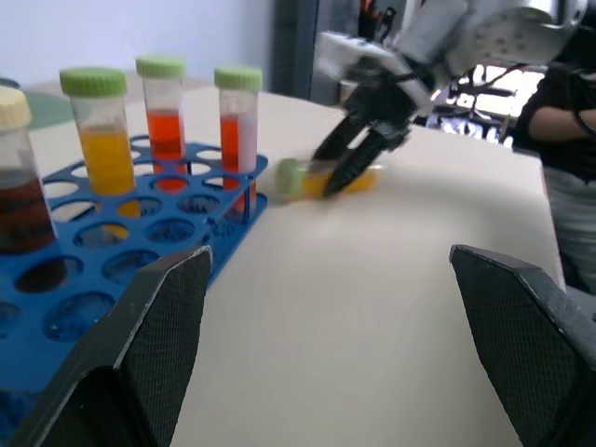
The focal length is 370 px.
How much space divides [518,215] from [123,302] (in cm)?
40.2

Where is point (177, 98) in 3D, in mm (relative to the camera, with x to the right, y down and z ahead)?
(-93, -99, 284)

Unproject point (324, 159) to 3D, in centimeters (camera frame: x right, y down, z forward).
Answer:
(2.8, -7.0, 38.9)

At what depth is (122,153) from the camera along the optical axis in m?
0.23

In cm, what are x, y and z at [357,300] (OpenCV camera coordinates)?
(3.8, 4.9, 24.0)

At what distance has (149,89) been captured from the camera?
0.885ft

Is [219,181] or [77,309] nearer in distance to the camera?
[77,309]

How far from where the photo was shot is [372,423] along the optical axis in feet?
0.55

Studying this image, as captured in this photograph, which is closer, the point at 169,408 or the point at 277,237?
the point at 169,408

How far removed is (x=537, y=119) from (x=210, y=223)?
972mm

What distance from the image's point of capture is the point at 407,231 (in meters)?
0.32

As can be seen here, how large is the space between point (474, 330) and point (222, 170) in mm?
235

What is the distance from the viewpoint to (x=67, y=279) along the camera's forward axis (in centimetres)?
18.5

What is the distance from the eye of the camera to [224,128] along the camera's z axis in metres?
0.28

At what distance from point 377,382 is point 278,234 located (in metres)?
0.15

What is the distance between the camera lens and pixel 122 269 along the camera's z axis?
187 mm

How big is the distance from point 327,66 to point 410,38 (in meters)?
0.08

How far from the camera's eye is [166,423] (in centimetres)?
6.9

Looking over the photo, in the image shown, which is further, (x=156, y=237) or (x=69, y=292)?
(x=156, y=237)

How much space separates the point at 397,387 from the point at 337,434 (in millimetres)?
41

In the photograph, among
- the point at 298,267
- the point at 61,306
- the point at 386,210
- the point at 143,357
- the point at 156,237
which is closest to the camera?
the point at 143,357

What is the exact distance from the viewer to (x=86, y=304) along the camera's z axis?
0.16 metres

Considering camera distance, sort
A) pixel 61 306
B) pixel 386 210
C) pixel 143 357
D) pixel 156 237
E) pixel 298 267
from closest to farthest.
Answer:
pixel 143 357 < pixel 61 306 < pixel 156 237 < pixel 298 267 < pixel 386 210
